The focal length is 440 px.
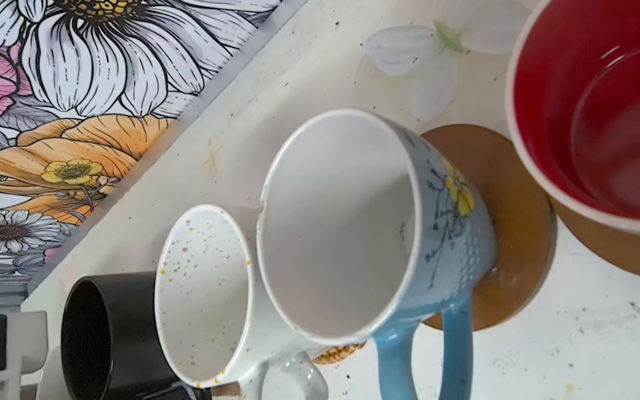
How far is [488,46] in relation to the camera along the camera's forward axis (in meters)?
0.249

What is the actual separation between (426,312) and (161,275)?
172 mm

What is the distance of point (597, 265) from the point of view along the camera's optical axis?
200mm

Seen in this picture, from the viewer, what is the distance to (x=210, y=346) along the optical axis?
26.9cm

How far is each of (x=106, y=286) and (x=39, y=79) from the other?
0.232 m

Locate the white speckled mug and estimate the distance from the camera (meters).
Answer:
(209, 295), 0.292 meters

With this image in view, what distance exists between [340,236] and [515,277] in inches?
3.60

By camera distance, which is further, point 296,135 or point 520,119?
point 296,135

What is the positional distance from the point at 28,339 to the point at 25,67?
0.816ft

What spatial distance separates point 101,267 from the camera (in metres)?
0.567

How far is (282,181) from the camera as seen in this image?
19.3cm

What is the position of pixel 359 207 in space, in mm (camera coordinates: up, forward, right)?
(-4, 226, 21)

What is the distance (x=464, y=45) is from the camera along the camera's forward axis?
26.0 centimetres

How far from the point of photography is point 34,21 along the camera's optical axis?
1.218 ft

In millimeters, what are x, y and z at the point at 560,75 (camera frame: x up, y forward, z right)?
(46, 164, 96)

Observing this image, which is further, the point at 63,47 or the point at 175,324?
the point at 63,47

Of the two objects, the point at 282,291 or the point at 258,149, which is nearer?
the point at 282,291

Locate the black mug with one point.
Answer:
(108,342)

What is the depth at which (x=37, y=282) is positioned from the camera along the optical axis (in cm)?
76.1
